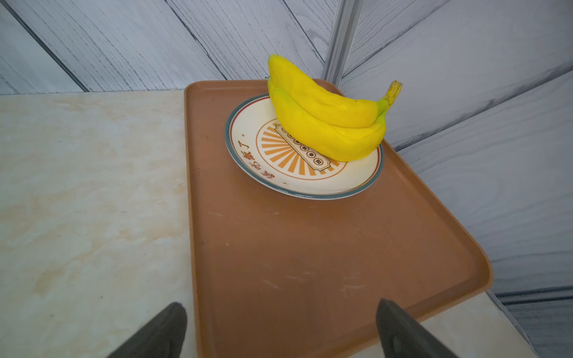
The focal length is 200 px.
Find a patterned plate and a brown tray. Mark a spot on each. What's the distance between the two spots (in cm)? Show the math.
Patterned plate: at (279, 173), depth: about 22.0 cm
Brown tray: at (309, 263), depth: about 17.4 cm
Difference in the image plane: about 7.9 cm
Depth difference = 22.0 - 17.4 = 4.6 cm
Distance = sqrt(difference in the image plane^2 + depth difference^2) = sqrt(7.9^2 + 4.6^2) = 9.1 cm
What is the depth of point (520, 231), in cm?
22.3
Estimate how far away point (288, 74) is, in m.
0.232
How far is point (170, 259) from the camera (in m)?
0.166
